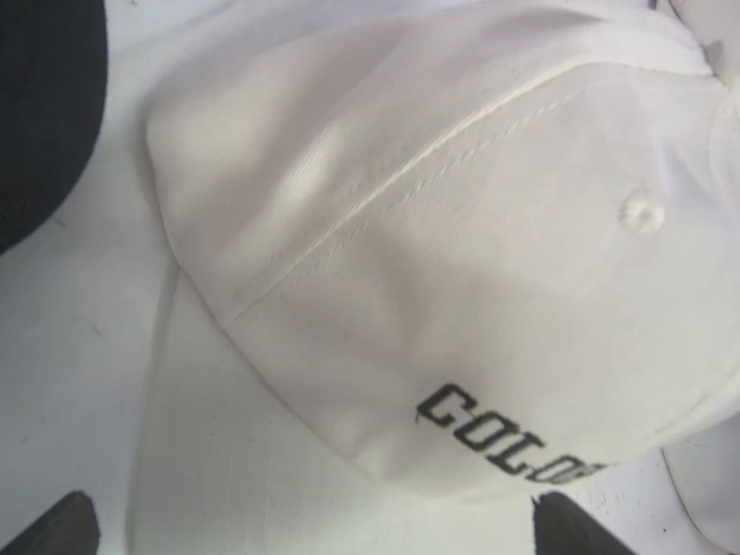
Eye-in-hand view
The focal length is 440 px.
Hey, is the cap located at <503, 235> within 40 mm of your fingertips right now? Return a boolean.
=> false
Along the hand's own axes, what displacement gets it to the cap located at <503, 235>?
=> right by 38 mm, up by 52 mm, forward by 22 mm
